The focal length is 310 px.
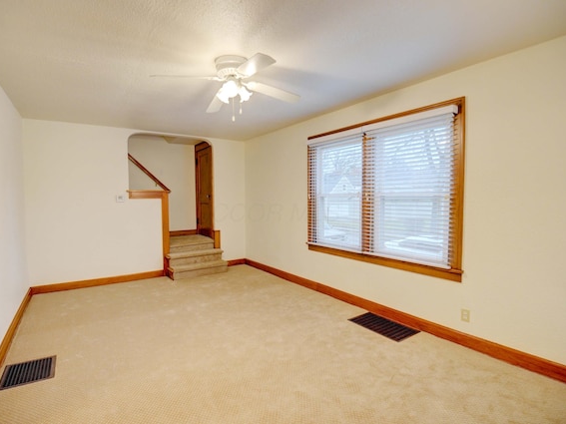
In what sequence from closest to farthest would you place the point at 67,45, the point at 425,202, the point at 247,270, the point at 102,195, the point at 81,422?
the point at 81,422 < the point at 67,45 < the point at 425,202 < the point at 102,195 < the point at 247,270

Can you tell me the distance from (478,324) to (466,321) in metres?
0.09

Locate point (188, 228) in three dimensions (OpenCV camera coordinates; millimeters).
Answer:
(-2069, 368, 6598)

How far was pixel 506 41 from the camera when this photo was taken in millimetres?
2211

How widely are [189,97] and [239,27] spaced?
146 cm

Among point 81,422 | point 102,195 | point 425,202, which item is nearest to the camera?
point 81,422

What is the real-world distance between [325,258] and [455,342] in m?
1.79

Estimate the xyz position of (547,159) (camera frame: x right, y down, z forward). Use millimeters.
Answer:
(1913, -384, 2262)

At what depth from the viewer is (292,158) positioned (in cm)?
472

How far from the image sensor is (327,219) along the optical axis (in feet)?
13.7

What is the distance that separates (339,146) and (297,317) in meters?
2.15

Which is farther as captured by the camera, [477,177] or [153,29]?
[477,177]

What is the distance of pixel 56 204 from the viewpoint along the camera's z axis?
4.26 meters

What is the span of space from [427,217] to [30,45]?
3518 mm

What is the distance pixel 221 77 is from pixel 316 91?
1.12 m

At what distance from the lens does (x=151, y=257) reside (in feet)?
16.4

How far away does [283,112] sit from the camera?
12.8ft

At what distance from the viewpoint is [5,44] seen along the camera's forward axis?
6.86ft

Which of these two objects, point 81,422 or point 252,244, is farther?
point 252,244

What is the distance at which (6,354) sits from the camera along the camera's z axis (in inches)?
98.7

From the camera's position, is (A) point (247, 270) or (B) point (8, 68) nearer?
(B) point (8, 68)

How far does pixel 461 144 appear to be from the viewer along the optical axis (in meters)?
2.69

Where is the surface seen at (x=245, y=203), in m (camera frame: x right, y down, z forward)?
(-0.75, -0.18, 6.00)
